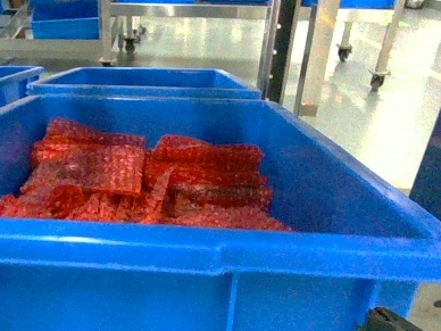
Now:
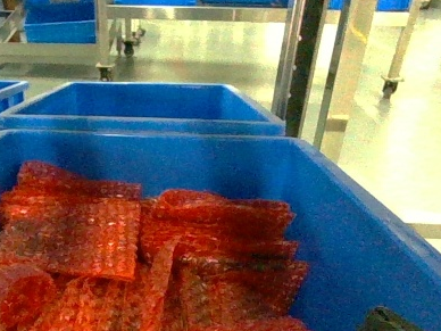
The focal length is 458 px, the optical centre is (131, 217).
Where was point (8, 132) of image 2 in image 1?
[37, 96]
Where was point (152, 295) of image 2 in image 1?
[153, 201]
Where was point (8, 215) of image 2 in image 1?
[40, 158]
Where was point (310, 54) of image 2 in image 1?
[288, 39]
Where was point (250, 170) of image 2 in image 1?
[232, 127]
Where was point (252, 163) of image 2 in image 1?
[234, 121]
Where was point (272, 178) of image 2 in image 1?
[249, 133]
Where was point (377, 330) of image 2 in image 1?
on the gripper
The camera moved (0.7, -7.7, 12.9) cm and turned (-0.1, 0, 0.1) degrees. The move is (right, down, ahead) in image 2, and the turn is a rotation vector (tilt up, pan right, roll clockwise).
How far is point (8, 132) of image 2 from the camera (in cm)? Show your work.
Same point in image 1: (37, 96)
Lens distortion: small
Without the rotation = (37, 96) rotated by (0.1, 0, -0.1) degrees = (37, 95)
Parallax in y = 95 − 132 = -37 px
Pixels from centre = 95 − 217 = -122 px
Depth = (focal length × move down − pixels from centre × move ahead) / parallax = (458 × (-7.7) − (-122) × 12.9) / (-37) = (-3526.6 − (-1573.8)) / (-37) = -1952.8 / (-37) = 52.8 cm
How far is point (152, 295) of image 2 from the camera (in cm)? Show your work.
Same point in image 1: (153, 201)
Lens distortion: small
Without the rotation = (153, 201) rotated by (0.1, 0, -0.1) degrees = (153, 200)
Parallax in y = 200 − 295 = -95 px
Pixels from centre = 200 − 217 = -17 px
Depth = (focal length × move down − pixels from centre × move ahead) / parallax = (458 × (-7.7) − (-17) × 12.9) / (-95) = (-3526.6 − (-219.3)) / (-95) = -3307.3 / (-95) = 34.8 cm
